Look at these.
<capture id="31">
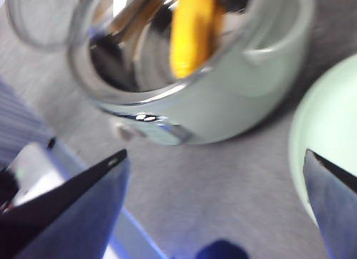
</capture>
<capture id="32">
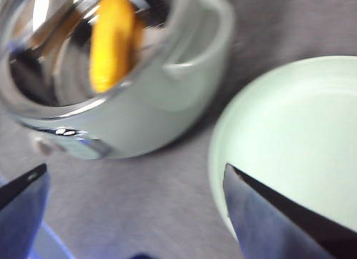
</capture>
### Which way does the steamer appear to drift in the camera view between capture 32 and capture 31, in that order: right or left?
Right.

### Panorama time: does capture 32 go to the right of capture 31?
Yes.

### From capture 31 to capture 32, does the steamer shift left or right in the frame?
Left.

